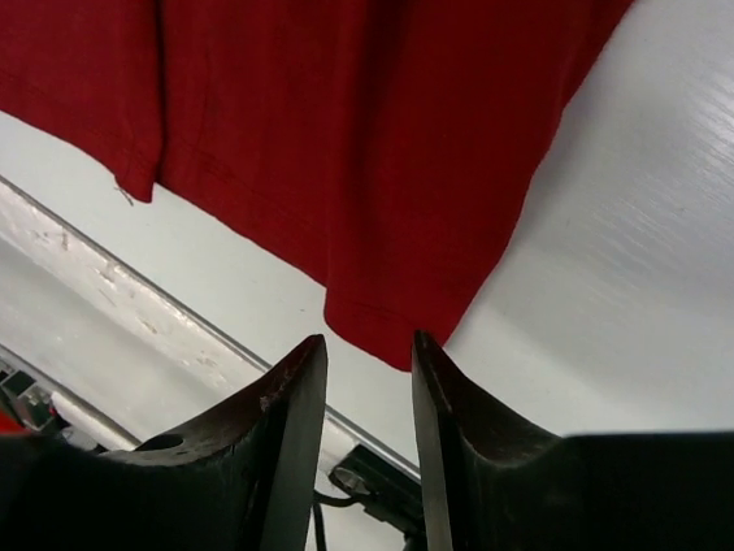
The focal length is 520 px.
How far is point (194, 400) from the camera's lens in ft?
1.552

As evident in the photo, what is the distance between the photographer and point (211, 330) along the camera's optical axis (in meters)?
0.346

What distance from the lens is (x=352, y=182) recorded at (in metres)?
0.176

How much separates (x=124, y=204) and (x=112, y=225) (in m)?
0.032

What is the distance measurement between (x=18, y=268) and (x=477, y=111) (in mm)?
500

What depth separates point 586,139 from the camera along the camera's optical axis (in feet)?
0.447

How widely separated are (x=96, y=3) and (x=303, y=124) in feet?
0.305

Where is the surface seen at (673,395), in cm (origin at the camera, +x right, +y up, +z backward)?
(11.1, -4.3, -18.0)

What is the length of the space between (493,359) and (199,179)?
14.9 cm

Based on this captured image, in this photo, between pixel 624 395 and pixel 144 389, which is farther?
pixel 144 389

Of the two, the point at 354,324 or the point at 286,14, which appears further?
the point at 354,324

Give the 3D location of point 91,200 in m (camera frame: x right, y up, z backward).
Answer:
(-0.163, 0.044, -0.309)

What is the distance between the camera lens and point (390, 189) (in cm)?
17.4

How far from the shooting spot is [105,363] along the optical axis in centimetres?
55.5

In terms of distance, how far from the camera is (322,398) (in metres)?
0.115

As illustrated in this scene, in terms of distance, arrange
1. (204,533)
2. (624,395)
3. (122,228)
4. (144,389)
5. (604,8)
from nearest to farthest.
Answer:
(204,533) < (604,8) < (624,395) < (122,228) < (144,389)

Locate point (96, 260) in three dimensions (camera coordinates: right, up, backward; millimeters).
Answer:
(-184, 10, -355)

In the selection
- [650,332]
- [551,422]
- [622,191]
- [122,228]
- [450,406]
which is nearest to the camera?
[450,406]

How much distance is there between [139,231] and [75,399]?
0.575 metres

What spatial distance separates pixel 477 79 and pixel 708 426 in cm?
15.1

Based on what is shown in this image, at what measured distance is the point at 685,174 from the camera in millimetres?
129

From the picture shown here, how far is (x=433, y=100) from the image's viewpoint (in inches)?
5.74

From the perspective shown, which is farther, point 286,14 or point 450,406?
point 286,14
